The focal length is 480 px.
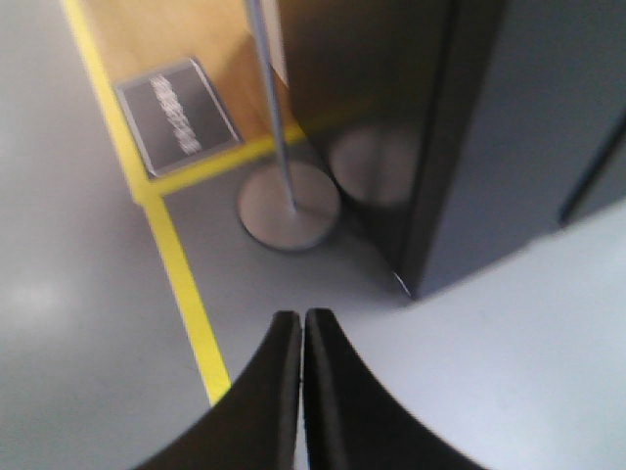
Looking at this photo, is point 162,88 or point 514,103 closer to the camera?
point 514,103

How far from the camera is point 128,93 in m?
1.609

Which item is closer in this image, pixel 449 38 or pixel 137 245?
pixel 449 38

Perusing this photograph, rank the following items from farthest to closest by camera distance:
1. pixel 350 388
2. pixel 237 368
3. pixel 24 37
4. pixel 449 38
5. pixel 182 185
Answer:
pixel 24 37 → pixel 182 185 → pixel 237 368 → pixel 449 38 → pixel 350 388

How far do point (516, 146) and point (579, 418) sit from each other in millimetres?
634

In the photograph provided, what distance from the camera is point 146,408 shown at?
1085 mm

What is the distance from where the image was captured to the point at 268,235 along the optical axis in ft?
4.137

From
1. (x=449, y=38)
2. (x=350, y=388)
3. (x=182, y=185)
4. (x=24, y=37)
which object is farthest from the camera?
(x=24, y=37)

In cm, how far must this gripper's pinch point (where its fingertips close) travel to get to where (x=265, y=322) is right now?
107.4

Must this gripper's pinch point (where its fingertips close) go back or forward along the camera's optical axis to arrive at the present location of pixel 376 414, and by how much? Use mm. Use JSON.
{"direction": "back", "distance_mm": 50}

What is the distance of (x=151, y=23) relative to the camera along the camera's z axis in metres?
1.768

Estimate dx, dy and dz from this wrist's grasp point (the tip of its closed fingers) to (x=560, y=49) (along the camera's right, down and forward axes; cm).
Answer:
(32.4, -23.8, 47.6)

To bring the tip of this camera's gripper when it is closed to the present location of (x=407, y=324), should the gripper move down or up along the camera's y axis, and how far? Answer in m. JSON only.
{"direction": "down", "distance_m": 0.223}

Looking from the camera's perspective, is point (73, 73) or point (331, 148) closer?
point (331, 148)

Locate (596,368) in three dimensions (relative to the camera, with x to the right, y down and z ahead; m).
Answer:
(0.645, 0.329, 1.050)

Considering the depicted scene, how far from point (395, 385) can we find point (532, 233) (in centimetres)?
47.6

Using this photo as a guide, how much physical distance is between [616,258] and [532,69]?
0.807 meters

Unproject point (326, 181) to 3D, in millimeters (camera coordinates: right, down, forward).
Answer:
(74, -97, 1326)

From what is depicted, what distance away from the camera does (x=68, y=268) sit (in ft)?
4.243

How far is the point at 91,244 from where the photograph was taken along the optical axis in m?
1.328

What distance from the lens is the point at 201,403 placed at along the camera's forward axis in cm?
108.2

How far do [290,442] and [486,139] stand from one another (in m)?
0.700

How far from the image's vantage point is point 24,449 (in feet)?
3.454

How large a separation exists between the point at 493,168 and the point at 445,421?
566mm

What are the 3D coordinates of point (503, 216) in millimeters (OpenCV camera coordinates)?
(407, 0, 961)

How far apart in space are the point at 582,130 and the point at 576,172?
169mm

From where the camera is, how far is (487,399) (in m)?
1.036
